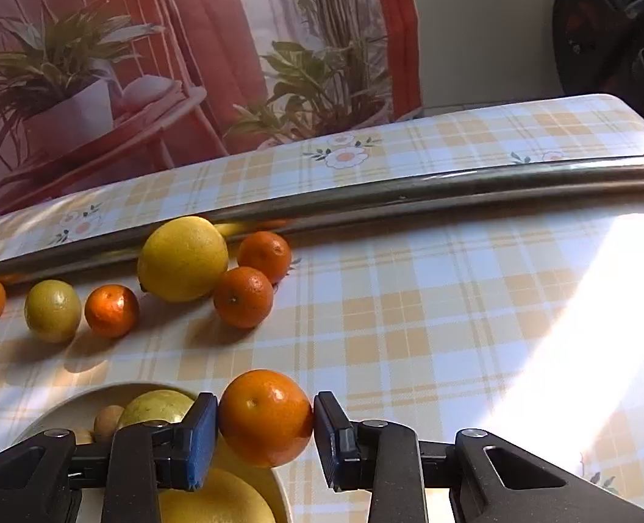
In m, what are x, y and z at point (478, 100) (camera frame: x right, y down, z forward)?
(0.510, -0.519, 1.341)

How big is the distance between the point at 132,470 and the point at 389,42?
955 mm

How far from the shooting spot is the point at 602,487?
0.174m

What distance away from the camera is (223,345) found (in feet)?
0.926

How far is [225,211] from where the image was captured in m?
0.332

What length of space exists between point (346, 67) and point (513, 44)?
0.715 meters

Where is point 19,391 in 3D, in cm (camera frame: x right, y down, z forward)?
(-22.9, 9.7, 28.1)

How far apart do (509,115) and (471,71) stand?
1.000 metres

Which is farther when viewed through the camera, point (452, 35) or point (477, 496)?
point (452, 35)

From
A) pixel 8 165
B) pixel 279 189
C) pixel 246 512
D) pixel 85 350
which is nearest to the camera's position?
pixel 246 512

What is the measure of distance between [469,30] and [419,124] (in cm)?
99.9

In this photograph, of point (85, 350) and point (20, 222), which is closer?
point (85, 350)

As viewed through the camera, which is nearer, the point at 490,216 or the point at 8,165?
the point at 490,216

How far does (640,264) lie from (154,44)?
2.264 ft

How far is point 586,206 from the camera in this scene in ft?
1.012

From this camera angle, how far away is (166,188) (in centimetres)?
43.7

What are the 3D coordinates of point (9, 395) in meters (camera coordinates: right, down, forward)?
(-0.239, 0.101, 0.279)

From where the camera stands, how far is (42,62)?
20.69 inches

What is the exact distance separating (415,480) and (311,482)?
0.155 meters

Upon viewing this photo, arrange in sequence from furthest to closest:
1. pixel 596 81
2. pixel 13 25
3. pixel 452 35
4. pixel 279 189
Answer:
pixel 452 35
pixel 596 81
pixel 13 25
pixel 279 189

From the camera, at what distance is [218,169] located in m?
0.443

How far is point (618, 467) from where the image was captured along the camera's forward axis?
178 millimetres

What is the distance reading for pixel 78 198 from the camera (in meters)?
0.473
